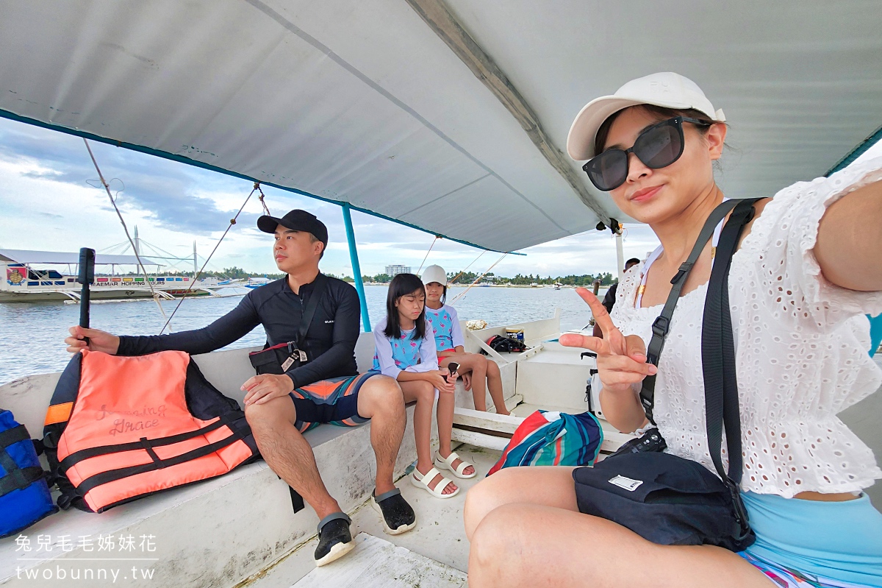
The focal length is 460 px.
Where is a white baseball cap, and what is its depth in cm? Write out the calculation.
Location: (633, 96)
Edges: (569, 129), (697, 85)
Size in pixels = √((697 − 569)² + (129 − 85)²) = 135 px
True size ≈ 18.5 cm
Distance = focal length × true size ÷ size in pixels = 460 × 18.5 ÷ 135 = 63.0 cm
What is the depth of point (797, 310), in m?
0.504
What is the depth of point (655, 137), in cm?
64.2
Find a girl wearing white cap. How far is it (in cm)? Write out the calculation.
Location: (454, 344)
Edges: (422, 273), (497, 412)
Size in pixels = √((497 − 422)² + (412 − 273)²) = 158 px
True size ≈ 74.9 cm
Distance = focal length × true size ÷ size in pixels = 460 × 74.9 ÷ 158 = 218.1 cm
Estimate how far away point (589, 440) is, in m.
1.209
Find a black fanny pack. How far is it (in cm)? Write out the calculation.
Location: (669, 477)
Edges: (658, 543), (732, 202)
Size in pixels = √((732 − 658)² + (543 − 202)²) = 349 px
True size ≈ 42.5 cm
Distance = focal length × true size ÷ size in pixels = 460 × 42.5 ÷ 349 = 56.0 cm
